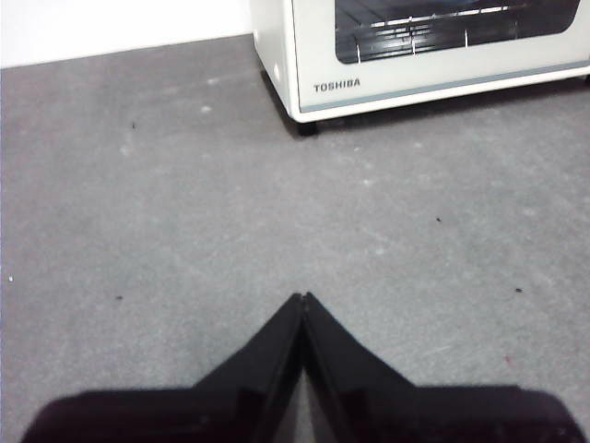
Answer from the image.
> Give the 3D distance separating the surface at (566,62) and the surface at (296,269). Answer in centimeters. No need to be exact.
34 cm
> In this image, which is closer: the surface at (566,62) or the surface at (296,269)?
the surface at (296,269)
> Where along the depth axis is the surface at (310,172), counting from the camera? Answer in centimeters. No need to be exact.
36 cm
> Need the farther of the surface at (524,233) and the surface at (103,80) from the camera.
the surface at (103,80)
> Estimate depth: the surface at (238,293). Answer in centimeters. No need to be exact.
26 cm
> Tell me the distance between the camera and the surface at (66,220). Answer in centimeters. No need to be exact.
32 cm
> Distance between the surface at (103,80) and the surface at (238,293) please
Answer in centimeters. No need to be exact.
42 cm
